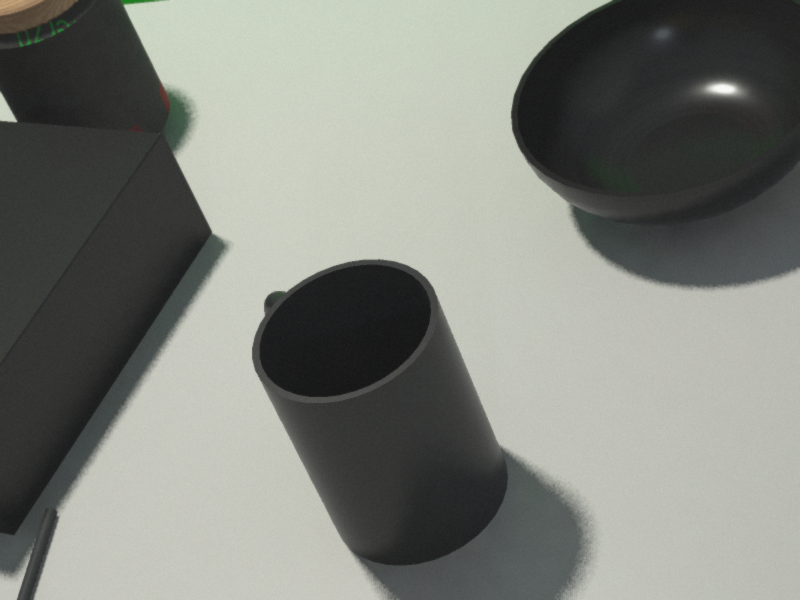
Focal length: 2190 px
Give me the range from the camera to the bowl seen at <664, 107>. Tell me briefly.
Depth: 103.1 cm.
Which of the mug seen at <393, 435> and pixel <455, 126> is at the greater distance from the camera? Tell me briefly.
Probably pixel <455, 126>.
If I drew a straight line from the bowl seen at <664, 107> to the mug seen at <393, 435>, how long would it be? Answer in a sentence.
I get 27.4 cm.
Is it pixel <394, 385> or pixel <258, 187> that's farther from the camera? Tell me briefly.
pixel <258, 187>
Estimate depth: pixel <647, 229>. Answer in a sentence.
The camera is 98.3 cm from pixel <647, 229>.
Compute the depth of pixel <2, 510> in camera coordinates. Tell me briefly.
Approximately 95.9 cm.
